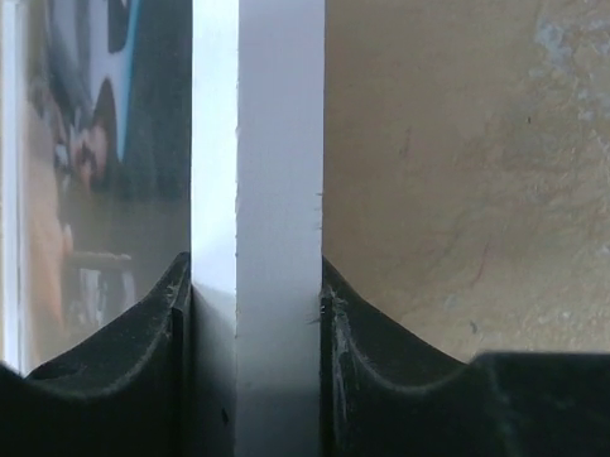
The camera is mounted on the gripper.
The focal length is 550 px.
Input: Is the separation between the spot at (x=537, y=29) and the camera under 18 centimetres?
Output: no
Input: How far away from the viewer does the spot at (x=360, y=299) sit, in centimetres? Digits only.
Output: 11.0
Input: Give me the depth of the spot at (x=29, y=267). (in centimetres) Digits only.
Output: 30.4
Input: Depth of the spot at (x=97, y=201) from the viewer, in centimetres? Digits only.
Output: 21.2
Input: Estimate how far from the lens the spot at (x=243, y=385) is. (in centimetres) Digits only.
Output: 10.1
